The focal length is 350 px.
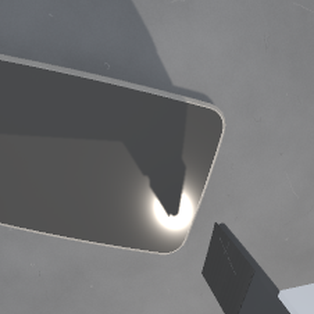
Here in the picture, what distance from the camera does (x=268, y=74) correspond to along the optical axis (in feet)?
0.520

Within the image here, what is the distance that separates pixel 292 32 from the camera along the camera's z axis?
0.156 m

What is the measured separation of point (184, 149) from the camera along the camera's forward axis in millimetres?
150

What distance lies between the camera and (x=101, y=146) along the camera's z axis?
140 millimetres

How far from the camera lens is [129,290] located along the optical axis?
0.176 meters

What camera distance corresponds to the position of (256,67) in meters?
0.156

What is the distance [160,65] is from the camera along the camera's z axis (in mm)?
145

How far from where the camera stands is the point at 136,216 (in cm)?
15.4
